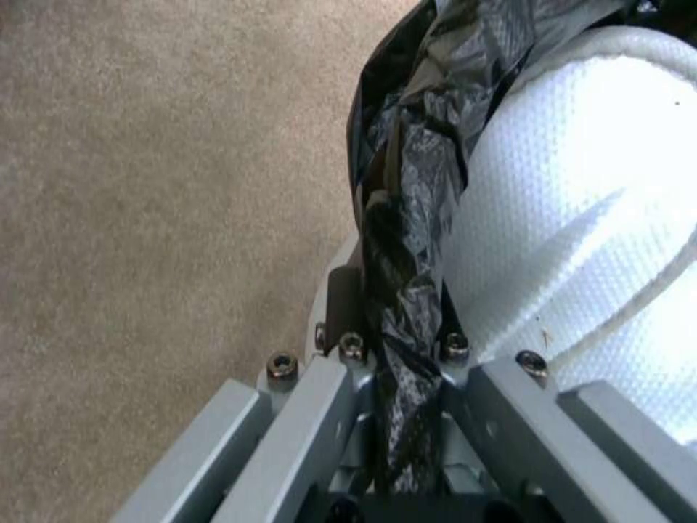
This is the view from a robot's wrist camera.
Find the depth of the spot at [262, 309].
About 336mm.
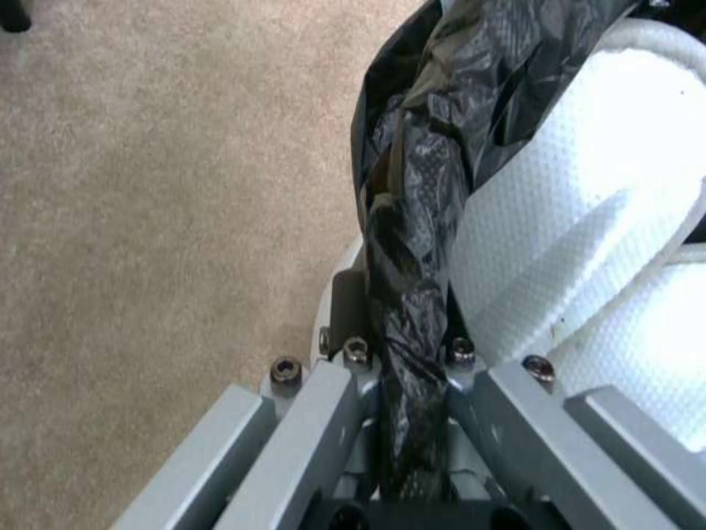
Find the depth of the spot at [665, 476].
About 63mm.
